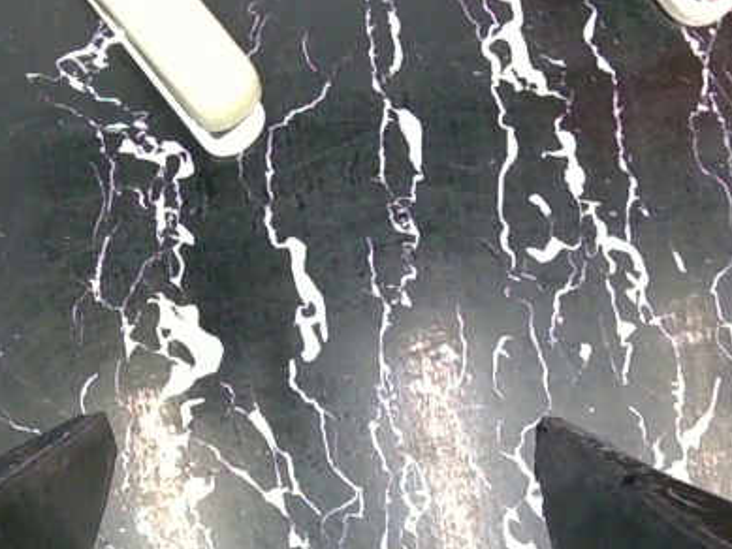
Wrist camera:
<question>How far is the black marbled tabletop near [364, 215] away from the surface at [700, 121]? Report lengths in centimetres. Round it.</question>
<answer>16 centimetres</answer>
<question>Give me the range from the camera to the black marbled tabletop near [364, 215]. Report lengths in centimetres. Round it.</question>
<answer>32 centimetres</answer>
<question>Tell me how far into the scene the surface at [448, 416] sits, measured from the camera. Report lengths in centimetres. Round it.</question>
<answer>32 centimetres</answer>
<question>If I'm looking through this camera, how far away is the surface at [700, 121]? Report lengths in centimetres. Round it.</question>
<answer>34 centimetres</answer>
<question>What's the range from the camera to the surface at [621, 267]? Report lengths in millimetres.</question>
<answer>334 millimetres</answer>
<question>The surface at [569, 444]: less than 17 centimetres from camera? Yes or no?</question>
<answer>Yes</answer>
